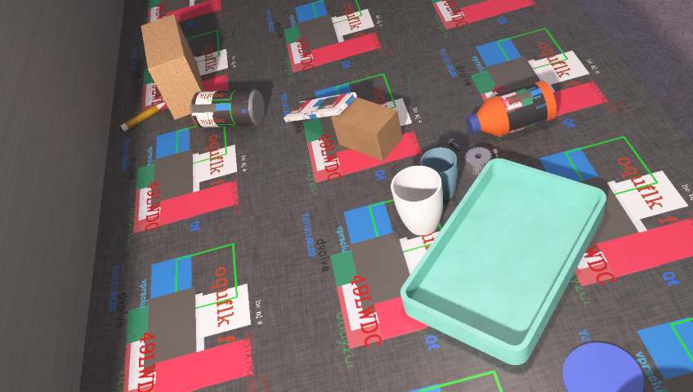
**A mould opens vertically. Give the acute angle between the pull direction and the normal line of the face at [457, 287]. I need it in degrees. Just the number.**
0

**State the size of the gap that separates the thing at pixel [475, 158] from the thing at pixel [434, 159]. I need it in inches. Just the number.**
1.2

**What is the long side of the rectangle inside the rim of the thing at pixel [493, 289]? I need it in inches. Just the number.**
10.5

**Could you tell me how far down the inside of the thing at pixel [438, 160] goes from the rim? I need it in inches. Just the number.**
2.4

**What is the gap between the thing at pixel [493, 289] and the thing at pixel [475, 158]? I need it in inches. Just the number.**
0.4

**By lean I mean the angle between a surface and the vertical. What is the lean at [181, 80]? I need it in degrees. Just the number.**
0

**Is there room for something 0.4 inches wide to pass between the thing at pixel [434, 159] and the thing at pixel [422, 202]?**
no

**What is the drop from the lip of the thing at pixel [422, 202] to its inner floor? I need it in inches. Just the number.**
3.2

